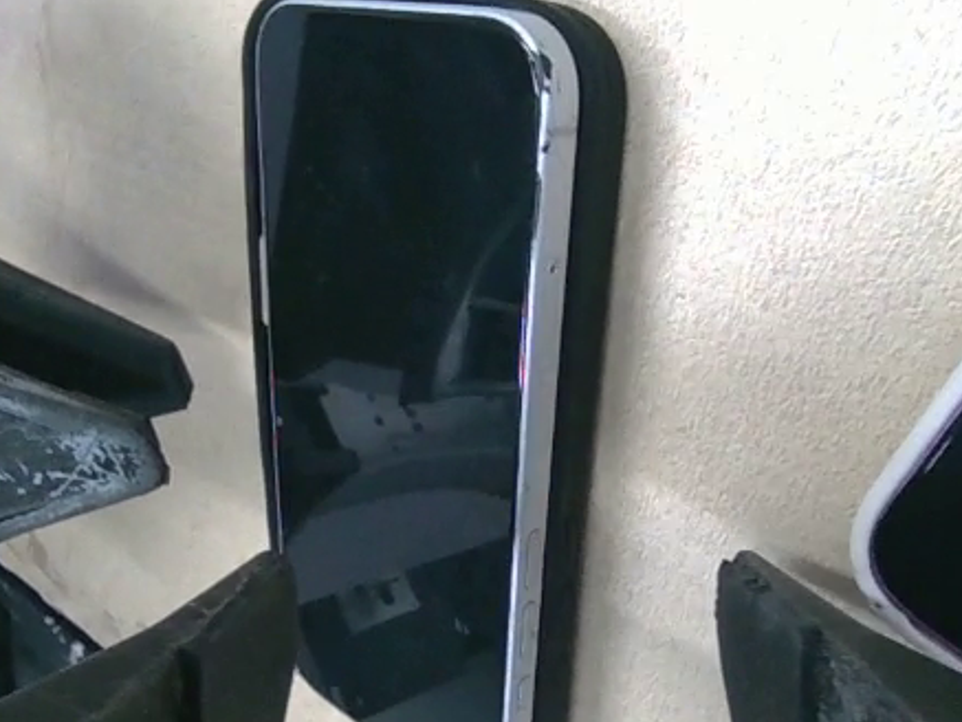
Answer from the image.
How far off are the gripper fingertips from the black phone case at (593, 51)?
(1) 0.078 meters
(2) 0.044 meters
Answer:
(1) 0.078 meters
